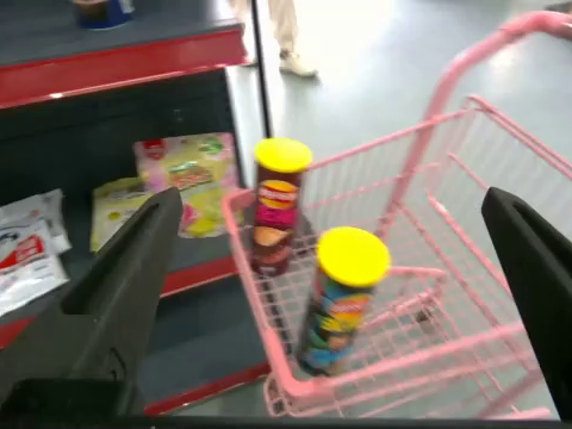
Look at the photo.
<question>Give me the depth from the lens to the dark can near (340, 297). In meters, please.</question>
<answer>0.360</answer>
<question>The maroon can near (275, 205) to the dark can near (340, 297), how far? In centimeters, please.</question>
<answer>18.3</answer>
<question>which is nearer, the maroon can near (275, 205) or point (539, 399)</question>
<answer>maroon can near (275, 205)</answer>
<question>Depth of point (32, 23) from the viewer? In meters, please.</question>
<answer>0.521</answer>
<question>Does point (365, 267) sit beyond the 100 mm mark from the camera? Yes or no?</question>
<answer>Yes.</answer>
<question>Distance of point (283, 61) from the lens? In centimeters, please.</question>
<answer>232.1</answer>
